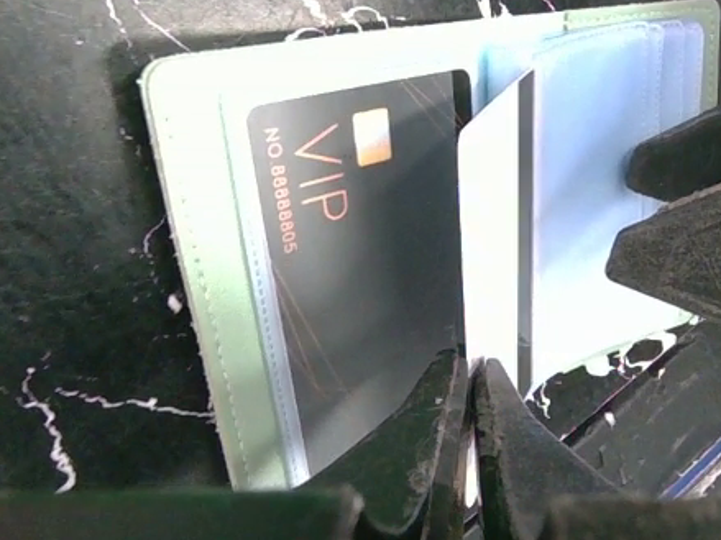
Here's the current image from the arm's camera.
Tell me how far into the scene the spot at 301,373 sits, measured from the camera. Give it in cm. No need to be exact.
Answer:
16
Could you estimate how far the spot at 574,41 is from the camera? Give it in cm. No need to be exact.
Answer:
17
Out of the spot at 110,447 and the spot at 36,36, which one is the farther away?
Answer:
spot at 110,447
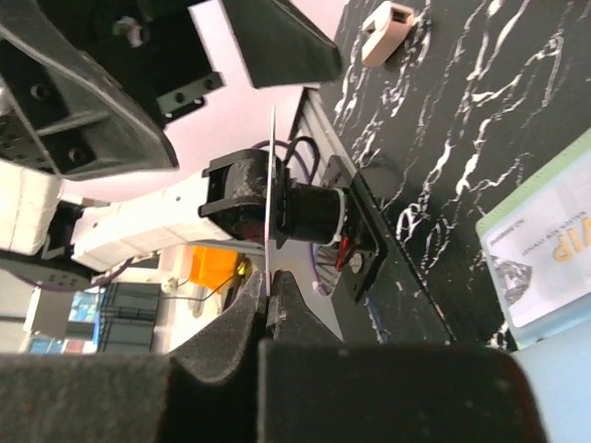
Tell me how far into the scene the spot at 481,43 sits, measured from the camera. Give it in cm. No need to be exact.
Answer:
30
Could you estimate how far the spot at 480,47 is from the camera? Give it in cm. No need to be exact.
Answer:
30
Out of the spot at 376,260 and the spot at 263,80, which one is the farther away?
Answer:
spot at 376,260
